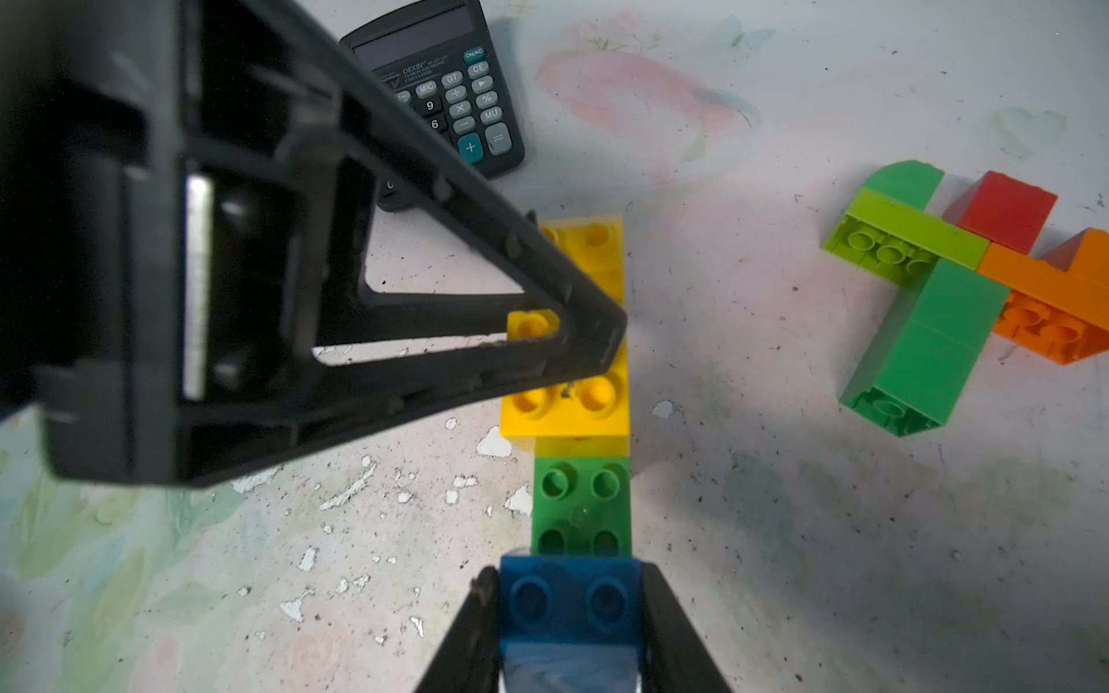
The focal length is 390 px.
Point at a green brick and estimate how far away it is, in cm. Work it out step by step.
Pixel: (583, 494)
Edges: (533, 507), (629, 507)
Size in pixels = 629 − 533 = 96 px
True size ≈ 2.6 cm
Distance from the camera = focal length × true size ÷ size in pixels = 390 × 2.6 ÷ 96 = 10.6 cm
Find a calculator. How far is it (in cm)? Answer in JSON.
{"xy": [425, 47], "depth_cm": 31.7}
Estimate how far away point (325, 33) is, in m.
0.05
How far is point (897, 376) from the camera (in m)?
0.18
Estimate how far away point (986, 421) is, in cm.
20.1
